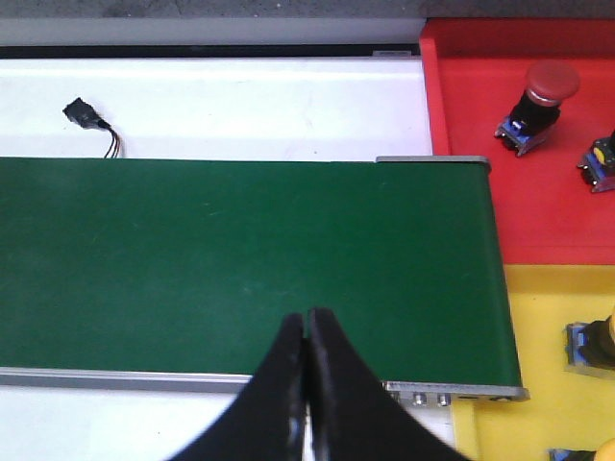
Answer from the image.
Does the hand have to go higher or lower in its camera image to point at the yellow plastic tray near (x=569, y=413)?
Down.
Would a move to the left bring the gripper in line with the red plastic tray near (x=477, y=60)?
No.
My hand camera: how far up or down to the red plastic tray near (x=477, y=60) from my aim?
Up by 55 mm.
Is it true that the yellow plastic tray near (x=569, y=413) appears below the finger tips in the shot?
Yes.
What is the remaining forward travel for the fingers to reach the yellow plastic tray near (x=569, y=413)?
140 mm.
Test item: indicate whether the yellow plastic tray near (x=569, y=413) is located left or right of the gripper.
Right.
